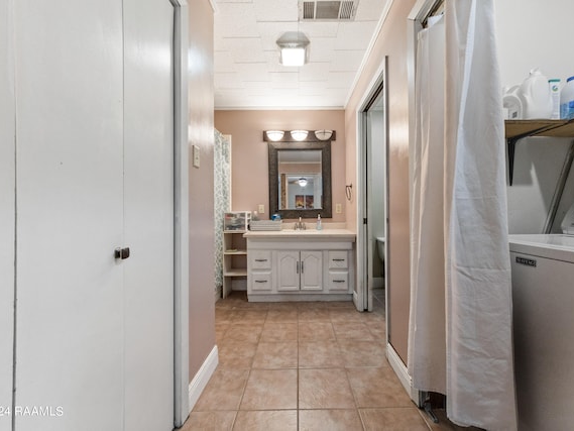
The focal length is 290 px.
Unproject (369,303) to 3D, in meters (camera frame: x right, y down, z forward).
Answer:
(0.85, 0.89, 2.88)

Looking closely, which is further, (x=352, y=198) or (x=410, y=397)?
(x=352, y=198)

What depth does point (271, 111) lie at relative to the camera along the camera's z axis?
3.74 metres

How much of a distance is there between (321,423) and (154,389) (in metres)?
0.78

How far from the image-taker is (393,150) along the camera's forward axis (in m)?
1.83

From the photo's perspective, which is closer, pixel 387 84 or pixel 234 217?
pixel 387 84

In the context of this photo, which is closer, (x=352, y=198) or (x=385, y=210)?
(x=385, y=210)

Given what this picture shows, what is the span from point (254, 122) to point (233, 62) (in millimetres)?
1133

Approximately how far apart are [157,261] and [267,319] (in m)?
1.74

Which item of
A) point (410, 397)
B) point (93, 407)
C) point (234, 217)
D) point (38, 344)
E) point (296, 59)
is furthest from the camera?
point (234, 217)

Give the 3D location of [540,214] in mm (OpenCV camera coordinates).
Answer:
(1271, -6, 1387)

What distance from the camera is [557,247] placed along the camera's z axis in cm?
92

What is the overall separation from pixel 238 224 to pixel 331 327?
168 centimetres

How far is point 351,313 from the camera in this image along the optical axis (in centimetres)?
282

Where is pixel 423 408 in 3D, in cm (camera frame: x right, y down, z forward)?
(70, 98, 143)

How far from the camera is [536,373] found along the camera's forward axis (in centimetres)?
98

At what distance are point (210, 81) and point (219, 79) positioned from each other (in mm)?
1241

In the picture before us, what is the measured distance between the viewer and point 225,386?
1676 mm

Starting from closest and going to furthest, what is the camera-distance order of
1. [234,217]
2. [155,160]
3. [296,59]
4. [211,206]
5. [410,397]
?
[155,160]
[410,397]
[211,206]
[296,59]
[234,217]

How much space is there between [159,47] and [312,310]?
253 cm

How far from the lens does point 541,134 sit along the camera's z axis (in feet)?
4.35

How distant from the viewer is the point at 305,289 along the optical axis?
3.18m

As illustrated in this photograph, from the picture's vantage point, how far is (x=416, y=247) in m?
1.35
